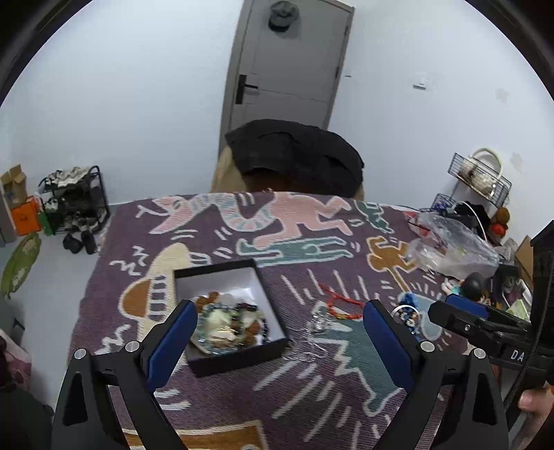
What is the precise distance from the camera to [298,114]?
1.501m

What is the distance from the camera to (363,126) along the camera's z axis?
124.0 centimetres

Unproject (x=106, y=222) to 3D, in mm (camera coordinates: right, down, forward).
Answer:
(-1461, -154, 1372)

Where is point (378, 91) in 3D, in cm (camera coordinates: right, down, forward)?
(64.8, -97.5, 102.8)

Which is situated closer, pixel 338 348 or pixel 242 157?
pixel 338 348

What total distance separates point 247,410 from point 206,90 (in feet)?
5.473

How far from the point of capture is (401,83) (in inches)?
33.21

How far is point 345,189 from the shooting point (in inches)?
26.13

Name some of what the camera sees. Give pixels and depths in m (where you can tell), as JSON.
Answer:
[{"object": "shoe rack", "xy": [74, 204]}, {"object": "silver chain", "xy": [319, 324]}, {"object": "red cord bracelet", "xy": [341, 305]}, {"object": "chair", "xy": [224, 176], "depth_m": 0.614}, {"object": "blue beaded charm", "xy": [410, 312], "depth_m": 0.282}, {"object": "clear plastic bag", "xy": [450, 249]}]

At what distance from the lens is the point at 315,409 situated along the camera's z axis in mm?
179

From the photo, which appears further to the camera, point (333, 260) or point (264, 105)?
point (264, 105)

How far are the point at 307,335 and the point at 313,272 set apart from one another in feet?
0.393

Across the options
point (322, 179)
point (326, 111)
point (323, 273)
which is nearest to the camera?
point (323, 273)

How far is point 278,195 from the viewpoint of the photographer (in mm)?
470

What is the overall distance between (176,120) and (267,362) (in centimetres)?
161.1

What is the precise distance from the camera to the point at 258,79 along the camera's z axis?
4.012 feet

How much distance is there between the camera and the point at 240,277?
276mm

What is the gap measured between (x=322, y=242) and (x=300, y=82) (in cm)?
152.2
